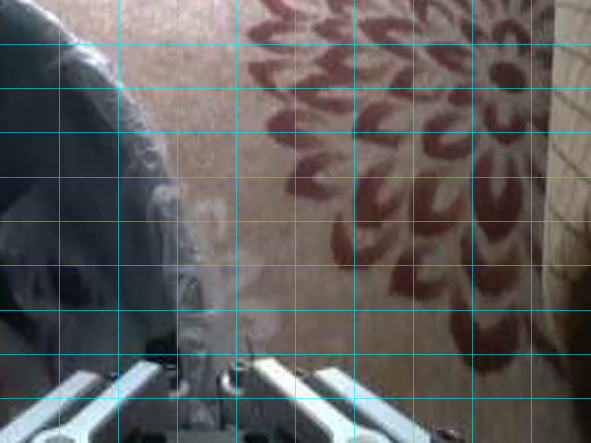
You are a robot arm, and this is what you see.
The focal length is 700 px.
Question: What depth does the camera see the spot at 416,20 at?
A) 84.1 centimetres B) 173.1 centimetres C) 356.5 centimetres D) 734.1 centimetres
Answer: A)

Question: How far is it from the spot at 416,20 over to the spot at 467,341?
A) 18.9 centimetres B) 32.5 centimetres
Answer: B)

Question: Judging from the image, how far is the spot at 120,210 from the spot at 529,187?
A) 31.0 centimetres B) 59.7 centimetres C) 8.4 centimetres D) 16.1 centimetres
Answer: B)

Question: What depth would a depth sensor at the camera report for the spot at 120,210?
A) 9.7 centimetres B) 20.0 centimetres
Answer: B)

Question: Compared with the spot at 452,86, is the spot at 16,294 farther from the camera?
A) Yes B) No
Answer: B)

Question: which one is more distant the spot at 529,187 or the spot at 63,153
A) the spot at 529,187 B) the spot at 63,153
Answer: A)

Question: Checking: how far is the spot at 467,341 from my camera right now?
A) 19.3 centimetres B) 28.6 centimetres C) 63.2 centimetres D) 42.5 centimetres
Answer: C)

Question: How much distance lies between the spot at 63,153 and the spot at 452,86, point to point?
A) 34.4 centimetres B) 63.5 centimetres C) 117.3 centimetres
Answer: B)

